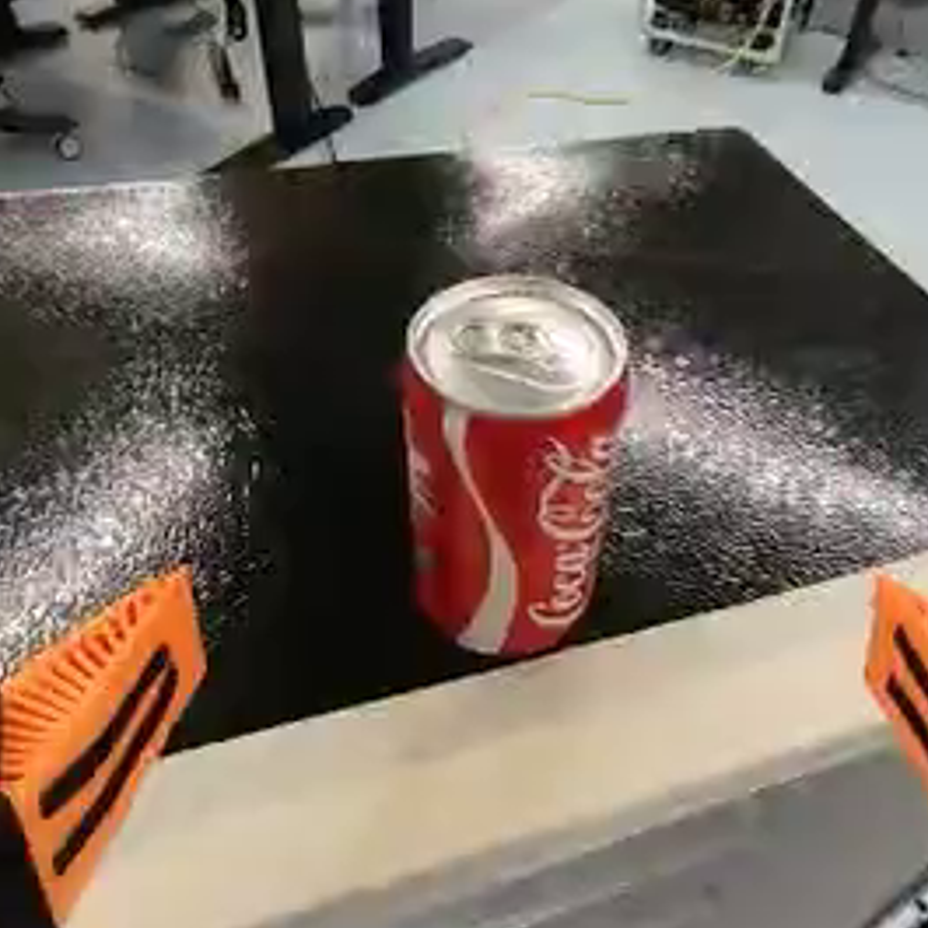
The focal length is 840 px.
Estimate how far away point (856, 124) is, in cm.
255.4
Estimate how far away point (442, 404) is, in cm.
19.9
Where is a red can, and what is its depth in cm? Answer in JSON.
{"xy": [516, 495], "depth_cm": 20.8}
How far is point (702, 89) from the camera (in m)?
2.64
